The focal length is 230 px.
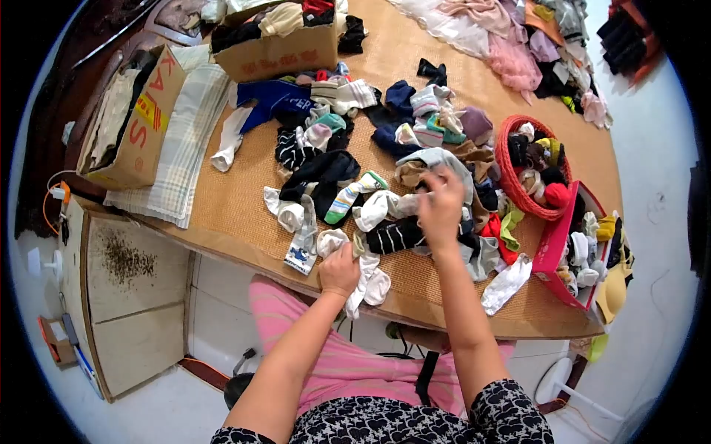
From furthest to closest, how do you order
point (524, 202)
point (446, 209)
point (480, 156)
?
point (480, 156), point (524, 202), point (446, 209)

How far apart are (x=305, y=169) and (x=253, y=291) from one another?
12.60 inches

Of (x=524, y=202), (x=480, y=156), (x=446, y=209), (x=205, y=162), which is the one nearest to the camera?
(x=446, y=209)

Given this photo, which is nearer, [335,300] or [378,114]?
[335,300]

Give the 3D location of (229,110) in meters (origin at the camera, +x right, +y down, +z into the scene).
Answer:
(-0.393, -0.336, 0.565)

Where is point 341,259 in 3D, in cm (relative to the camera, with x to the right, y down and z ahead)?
(-3.1, 8.1, 45.0)

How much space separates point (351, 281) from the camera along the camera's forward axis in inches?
18.36

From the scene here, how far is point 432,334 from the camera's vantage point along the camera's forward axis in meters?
0.711

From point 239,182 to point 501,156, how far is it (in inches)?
24.89

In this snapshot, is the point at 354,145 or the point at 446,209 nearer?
the point at 446,209

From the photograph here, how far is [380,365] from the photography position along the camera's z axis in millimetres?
430

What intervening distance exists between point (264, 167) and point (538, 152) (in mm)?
706

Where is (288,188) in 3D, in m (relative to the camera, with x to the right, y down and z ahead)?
(-0.149, -0.067, 0.485)

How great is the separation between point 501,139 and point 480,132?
6.8 centimetres

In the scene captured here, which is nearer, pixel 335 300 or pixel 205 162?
pixel 335 300

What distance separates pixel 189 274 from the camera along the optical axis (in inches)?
35.39

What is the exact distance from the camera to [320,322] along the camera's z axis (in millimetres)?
373

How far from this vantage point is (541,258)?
0.445m

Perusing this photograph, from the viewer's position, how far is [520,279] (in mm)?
426

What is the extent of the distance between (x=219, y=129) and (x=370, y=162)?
0.461m

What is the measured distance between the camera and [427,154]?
44.6 centimetres

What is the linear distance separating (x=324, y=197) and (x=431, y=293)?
32.1 centimetres

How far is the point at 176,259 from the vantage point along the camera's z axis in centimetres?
75.3
